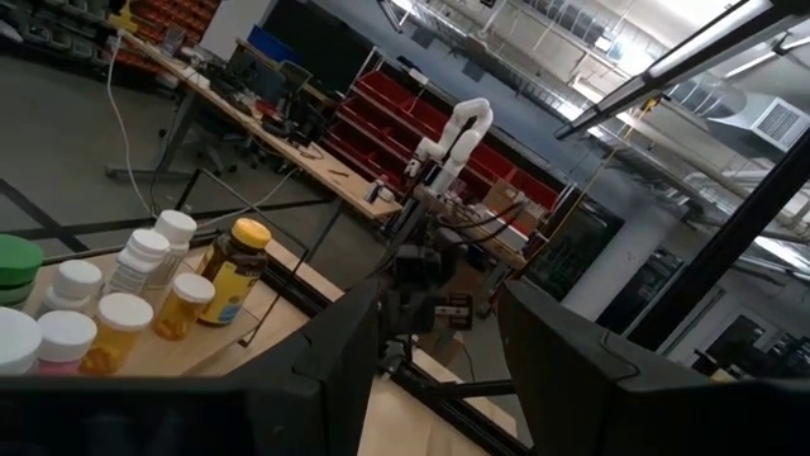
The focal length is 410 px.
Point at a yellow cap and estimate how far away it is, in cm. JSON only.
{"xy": [248, 229], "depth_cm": 51.5}
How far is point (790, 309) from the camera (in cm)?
437.4
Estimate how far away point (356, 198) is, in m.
2.245
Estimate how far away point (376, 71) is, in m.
4.512
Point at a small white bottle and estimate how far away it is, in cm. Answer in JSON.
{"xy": [142, 255], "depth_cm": 44.9}
